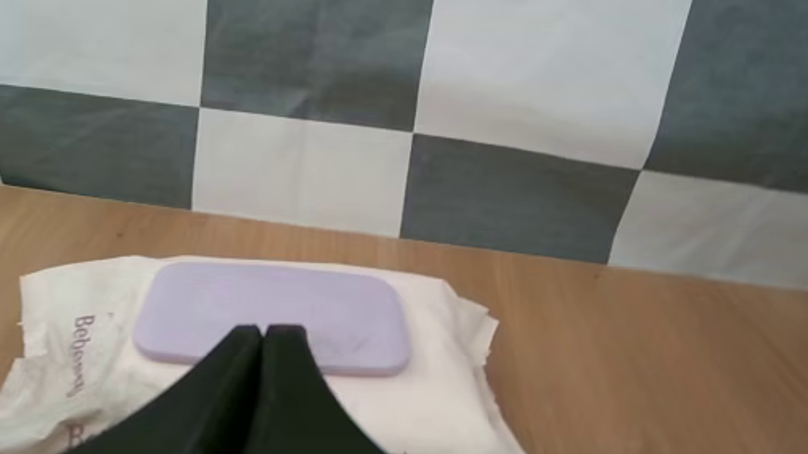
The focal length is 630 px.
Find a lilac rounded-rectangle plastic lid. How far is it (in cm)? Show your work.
Position in the image: (350, 313)
Edges: (143, 307), (406, 326)
Span in pixels = √((406 − 143)² + (326 − 307)²) = 264 px
Real span ≈ 10.9 cm
Depth = focal length × real span / span in pixels = 630 × 10.9 / 264 = 26.0 cm
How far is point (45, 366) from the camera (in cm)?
26.9
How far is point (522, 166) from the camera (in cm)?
43.8
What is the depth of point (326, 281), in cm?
28.5
